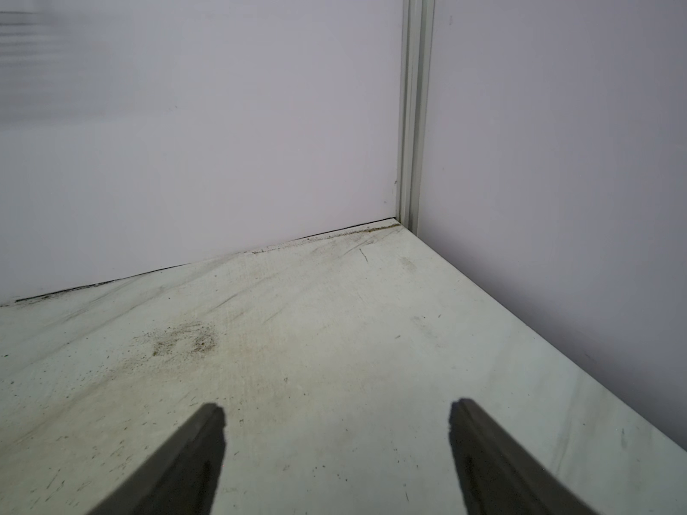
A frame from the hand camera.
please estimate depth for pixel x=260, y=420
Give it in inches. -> Relative to the camera, pixel x=260, y=420 sits at a depth of 9.5 inches.
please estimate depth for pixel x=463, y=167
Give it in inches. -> Relative to the camera, pixel x=463, y=167 sits at a depth of 15.9 inches.
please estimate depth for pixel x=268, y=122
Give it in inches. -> Relative to the camera, pixel x=268, y=122 sits at a depth of 15.7 inches.
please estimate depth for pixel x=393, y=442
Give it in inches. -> Relative to the camera, pixel x=393, y=442 sits at a depth of 8.9 inches.
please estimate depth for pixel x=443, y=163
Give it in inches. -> Relative to the camera, pixel x=443, y=163 sits at a depth of 17.2 inches.
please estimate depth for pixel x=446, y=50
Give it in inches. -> Relative to the camera, pixel x=446, y=50 sits at a depth of 15.5 inches.
